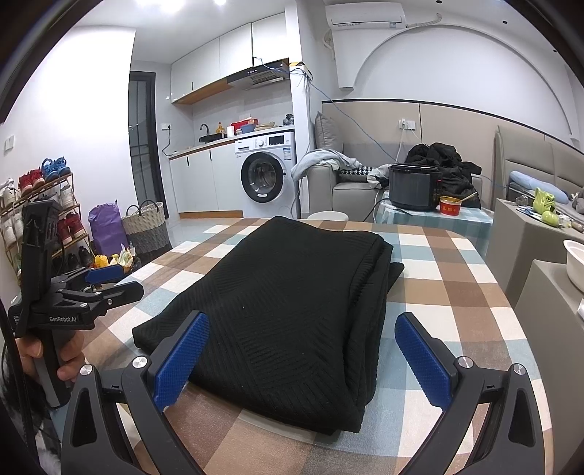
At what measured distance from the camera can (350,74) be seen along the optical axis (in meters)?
2.104

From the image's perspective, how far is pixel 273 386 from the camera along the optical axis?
0.143m

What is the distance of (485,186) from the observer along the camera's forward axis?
2096mm

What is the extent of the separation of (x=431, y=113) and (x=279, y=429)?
3.191 m

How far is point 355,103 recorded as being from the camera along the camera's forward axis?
2340 millimetres

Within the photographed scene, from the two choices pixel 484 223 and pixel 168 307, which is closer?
pixel 168 307

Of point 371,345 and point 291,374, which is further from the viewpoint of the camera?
point 371,345

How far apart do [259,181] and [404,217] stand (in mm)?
1798

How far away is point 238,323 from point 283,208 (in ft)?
7.353

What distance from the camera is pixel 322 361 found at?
16.0cm

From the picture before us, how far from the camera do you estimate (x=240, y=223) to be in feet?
2.049

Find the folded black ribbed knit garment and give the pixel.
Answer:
(292, 303)

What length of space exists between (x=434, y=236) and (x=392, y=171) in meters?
0.754

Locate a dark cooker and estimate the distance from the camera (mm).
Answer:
(414, 190), 1034 mm

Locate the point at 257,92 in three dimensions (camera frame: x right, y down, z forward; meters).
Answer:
(-0.646, -2.346, 2.663)

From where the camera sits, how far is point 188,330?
0.281 feet

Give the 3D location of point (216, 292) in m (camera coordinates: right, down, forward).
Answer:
(-0.108, 0.052, 0.270)

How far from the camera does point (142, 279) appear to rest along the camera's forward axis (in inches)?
14.27

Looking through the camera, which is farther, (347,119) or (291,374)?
(347,119)
